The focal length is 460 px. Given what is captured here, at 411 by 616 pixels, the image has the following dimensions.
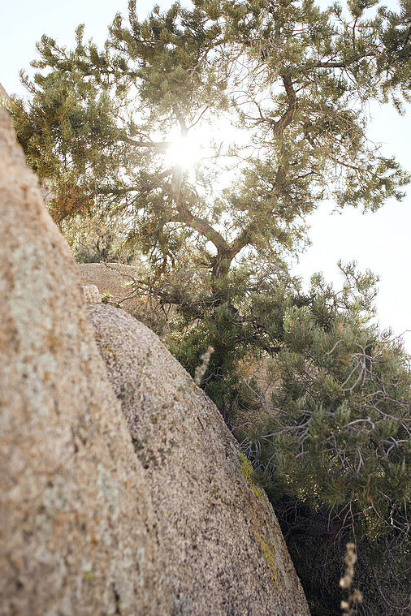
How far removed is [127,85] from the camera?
8068mm

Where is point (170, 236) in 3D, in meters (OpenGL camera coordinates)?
(-0.62, 1.33, -8.54)

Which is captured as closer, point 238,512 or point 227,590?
point 227,590

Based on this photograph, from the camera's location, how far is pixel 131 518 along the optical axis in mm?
2724

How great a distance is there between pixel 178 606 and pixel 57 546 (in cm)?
141

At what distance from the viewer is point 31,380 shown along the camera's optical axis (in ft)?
7.41

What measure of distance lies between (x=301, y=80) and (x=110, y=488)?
7.37m

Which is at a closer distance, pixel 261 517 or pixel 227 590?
pixel 227 590

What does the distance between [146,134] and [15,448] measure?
670 centimetres

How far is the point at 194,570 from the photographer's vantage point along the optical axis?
342 centimetres

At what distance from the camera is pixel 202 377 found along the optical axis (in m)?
6.08

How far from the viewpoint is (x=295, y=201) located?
27.2ft

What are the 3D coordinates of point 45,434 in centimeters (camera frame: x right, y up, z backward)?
(-75, -60, -224)

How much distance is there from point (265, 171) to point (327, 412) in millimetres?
4972

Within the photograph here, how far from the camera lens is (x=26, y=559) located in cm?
201

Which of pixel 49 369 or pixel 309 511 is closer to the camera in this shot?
pixel 49 369

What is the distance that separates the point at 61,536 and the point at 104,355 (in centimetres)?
206

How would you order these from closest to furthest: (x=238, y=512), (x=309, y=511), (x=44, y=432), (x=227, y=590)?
(x=44, y=432) → (x=227, y=590) → (x=238, y=512) → (x=309, y=511)

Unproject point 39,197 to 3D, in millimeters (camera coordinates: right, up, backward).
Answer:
(-951, 639, -2709)

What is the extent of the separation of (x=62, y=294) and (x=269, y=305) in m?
4.07

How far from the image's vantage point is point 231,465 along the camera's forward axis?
458 centimetres

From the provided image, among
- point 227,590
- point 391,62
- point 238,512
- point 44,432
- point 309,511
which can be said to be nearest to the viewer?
point 44,432

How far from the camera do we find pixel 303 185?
27.0 ft
